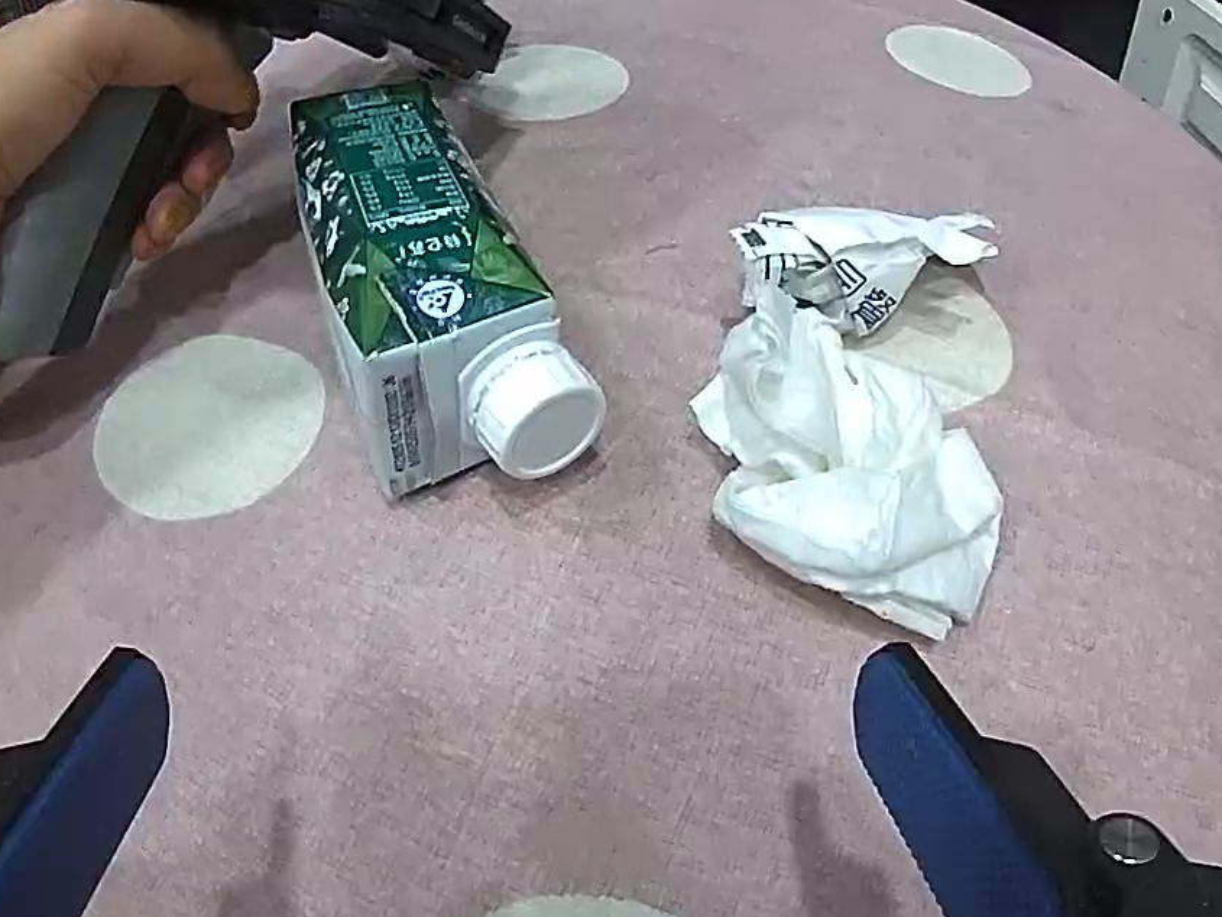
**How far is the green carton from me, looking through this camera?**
18.7 centimeters

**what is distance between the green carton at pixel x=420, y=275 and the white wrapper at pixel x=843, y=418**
9.8 centimeters

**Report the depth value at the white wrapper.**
18.8 centimeters

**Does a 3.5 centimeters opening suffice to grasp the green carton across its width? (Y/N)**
N

